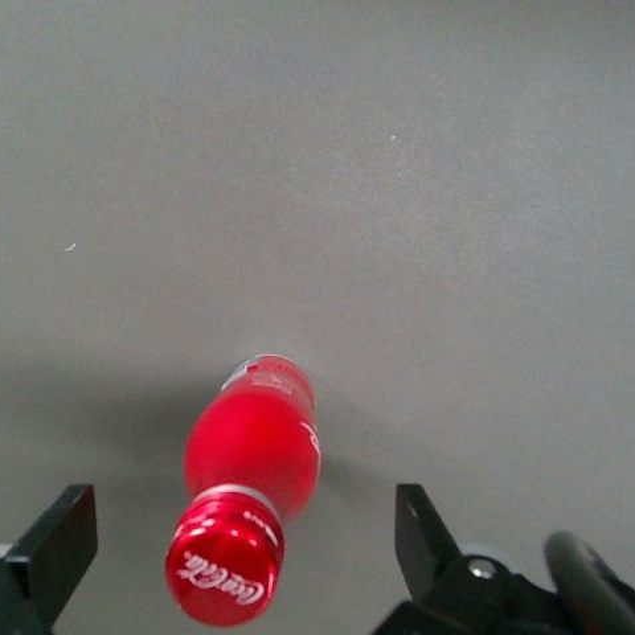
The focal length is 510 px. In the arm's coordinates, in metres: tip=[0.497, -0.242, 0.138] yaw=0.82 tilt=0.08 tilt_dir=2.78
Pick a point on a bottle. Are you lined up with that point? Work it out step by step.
Bottle: at (250, 450)
Spot straight below the gripper: (239, 493)
Error right in the picture: about 0.004 m
Error up in the picture: about 0.015 m
Picture right, in the arm's axes = (cos(yaw), sin(yaw)) = (cos(0.82), sin(0.82)) = (0.682, 0.731)
Picture up, in the arm's axes = (-sin(yaw), cos(yaw)) = (-0.731, 0.682)
Move = error right * picture right + error up * picture up = 0.004 * (0.682, 0.731) + 0.015 * (-0.731, 0.682) = (-0.008, 0.013) m
Target = tip + move = (0.497, -0.242) + (-0.008, 0.013) = (0.489, -0.229) m
Distance to move = sqrt((-0.008)^2 + 0.013^2) = 0.015 m
Lined up (within 0.02 m)? 0.015 < 0.02, so yes
